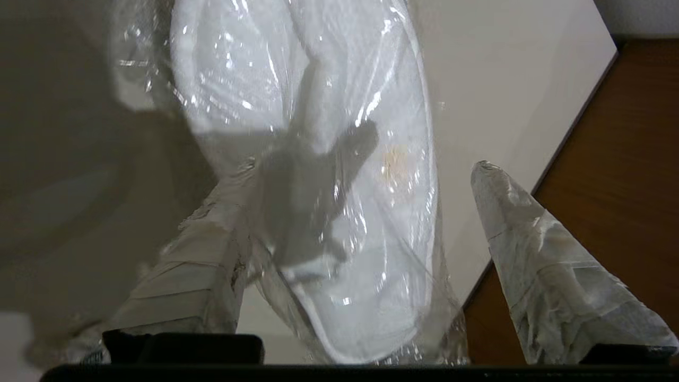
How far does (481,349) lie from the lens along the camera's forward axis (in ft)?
1.07

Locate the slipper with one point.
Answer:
(318, 106)

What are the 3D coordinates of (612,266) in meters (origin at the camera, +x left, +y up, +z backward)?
(-0.226, -0.064, -0.280)

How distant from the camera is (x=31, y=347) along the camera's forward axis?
31.7 centimetres

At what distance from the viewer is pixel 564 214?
1.065ft

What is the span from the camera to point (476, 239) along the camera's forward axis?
0.32 meters

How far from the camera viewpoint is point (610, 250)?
0.937ft

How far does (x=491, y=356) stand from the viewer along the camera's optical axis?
316mm

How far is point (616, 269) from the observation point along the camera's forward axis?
0.911 ft

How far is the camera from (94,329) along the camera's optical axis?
329 mm
